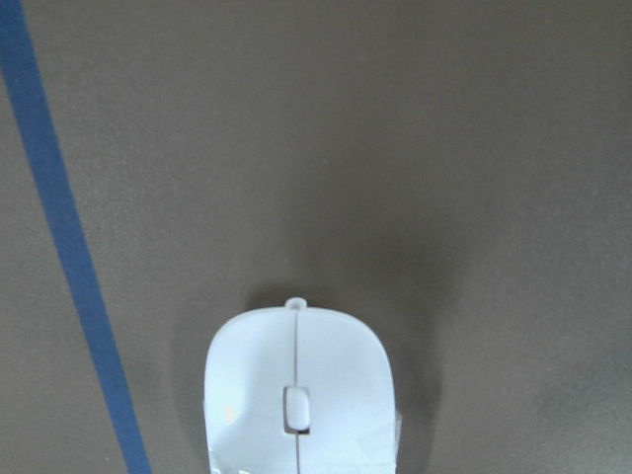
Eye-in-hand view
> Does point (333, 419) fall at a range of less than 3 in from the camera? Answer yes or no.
No.
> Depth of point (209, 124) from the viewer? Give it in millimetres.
121 mm.
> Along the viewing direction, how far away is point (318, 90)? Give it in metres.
0.114 m.
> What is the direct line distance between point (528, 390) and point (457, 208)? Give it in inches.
2.9 in.
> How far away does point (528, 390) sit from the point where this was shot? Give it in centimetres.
15.6 cm.
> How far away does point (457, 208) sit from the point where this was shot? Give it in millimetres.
126 mm.
